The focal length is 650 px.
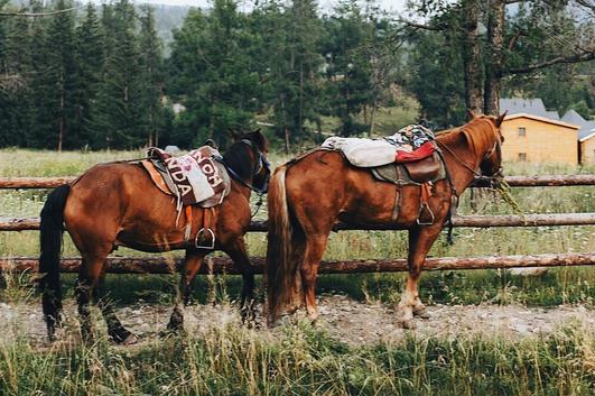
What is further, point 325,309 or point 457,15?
point 457,15

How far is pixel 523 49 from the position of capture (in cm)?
1139

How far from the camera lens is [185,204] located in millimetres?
6120

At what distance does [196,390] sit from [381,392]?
1413 millimetres

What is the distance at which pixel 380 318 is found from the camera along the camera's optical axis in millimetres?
6915

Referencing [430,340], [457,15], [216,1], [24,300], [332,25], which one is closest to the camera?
[430,340]

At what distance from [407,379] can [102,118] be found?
45.8 m

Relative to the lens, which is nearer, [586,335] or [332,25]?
[586,335]

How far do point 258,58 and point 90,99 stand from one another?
1587 cm

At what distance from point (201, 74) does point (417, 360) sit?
155 ft

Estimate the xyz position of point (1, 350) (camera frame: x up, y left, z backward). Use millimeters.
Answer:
(-1215, 2358, -5125)

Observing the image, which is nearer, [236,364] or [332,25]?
[236,364]

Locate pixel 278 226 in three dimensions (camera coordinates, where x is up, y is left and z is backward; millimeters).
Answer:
(-274, 187, -6356)

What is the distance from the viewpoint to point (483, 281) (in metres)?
8.03

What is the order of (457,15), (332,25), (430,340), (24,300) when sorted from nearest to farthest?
(430,340), (24,300), (457,15), (332,25)

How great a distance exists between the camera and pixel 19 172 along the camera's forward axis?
1814 cm

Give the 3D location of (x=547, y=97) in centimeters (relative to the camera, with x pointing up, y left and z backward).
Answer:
(958, -2369, -6217)

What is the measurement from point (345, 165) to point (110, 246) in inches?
95.1

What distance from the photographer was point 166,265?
7.26 metres

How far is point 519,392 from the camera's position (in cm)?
506

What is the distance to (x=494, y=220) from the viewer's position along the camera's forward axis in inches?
311

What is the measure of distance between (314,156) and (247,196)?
2.63 feet

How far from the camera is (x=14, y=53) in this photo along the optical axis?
170ft
